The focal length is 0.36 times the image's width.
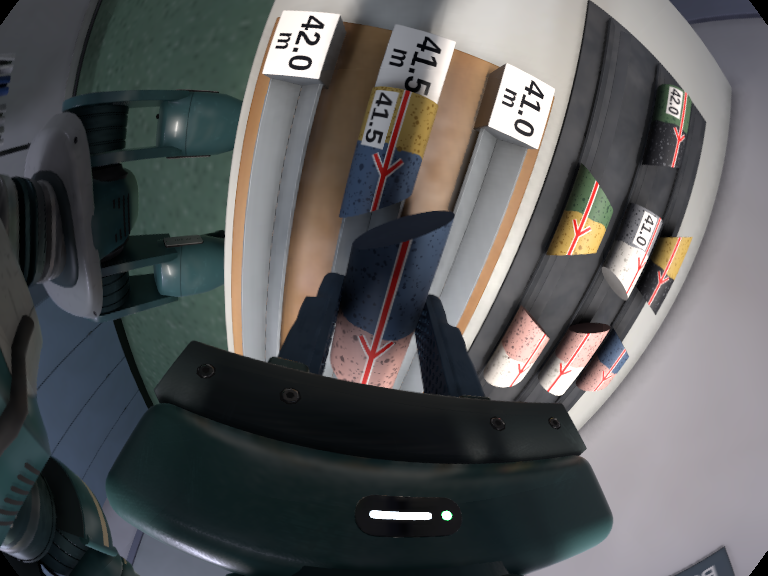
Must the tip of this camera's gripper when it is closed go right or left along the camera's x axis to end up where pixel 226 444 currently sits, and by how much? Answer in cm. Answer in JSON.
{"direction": "left", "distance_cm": 2.6}

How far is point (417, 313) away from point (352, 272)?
3.6 centimetres

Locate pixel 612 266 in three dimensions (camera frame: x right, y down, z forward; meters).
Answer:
(0.224, -0.021, 0.211)

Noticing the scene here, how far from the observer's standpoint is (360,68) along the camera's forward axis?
0.16 metres

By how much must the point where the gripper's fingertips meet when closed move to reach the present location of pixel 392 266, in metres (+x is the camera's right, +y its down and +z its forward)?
(0.005, -0.015, -0.039)

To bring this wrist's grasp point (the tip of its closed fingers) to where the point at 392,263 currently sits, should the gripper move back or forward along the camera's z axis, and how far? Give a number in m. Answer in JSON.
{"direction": "back", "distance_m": 0.040}

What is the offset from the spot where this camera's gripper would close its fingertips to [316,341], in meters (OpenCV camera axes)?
(-0.021, 0.012, -0.060)

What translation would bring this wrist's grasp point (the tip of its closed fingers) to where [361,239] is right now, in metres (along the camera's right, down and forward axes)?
(-0.009, -0.029, -0.021)

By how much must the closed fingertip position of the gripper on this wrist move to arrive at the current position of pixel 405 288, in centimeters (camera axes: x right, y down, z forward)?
(1.1, -0.6, -3.4)

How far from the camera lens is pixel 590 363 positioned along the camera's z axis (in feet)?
0.95

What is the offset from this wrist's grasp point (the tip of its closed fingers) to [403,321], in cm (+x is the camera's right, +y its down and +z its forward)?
(1.1, 0.9, -2.5)

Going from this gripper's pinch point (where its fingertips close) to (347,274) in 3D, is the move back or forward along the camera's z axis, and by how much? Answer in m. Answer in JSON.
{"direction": "back", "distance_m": 0.023}

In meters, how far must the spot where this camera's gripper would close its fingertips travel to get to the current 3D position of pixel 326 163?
0.11

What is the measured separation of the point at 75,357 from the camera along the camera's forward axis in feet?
2.64

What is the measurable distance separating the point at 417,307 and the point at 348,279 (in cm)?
3.4

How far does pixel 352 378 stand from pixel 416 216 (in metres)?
0.09

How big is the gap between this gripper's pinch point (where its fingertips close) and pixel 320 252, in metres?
0.10

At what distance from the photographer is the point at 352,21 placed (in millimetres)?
146

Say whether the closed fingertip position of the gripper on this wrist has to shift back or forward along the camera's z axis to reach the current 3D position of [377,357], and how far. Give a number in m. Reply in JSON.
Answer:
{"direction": "back", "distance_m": 0.018}

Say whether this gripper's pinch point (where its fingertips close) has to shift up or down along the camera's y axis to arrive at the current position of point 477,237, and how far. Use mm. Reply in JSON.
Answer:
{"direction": "up", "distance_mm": 46}
